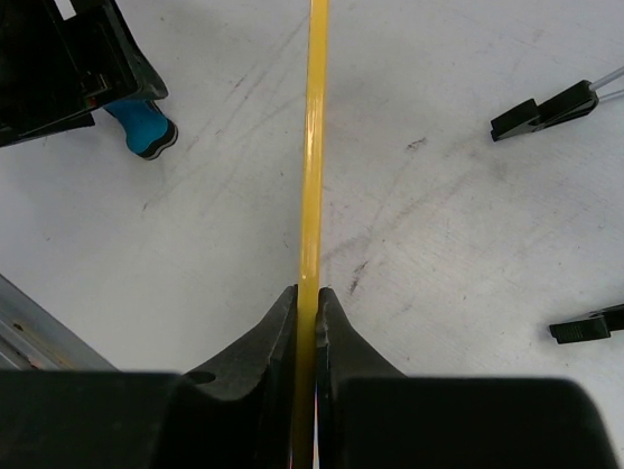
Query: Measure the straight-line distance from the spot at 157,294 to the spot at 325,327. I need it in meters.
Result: 0.279 m
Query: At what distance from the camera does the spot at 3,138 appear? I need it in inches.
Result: 11.1 in
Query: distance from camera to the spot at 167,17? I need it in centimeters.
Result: 40.0 cm
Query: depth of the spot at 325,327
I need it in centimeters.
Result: 10.5 cm
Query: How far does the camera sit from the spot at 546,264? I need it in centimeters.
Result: 29.8 cm
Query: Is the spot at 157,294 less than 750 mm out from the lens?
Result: yep
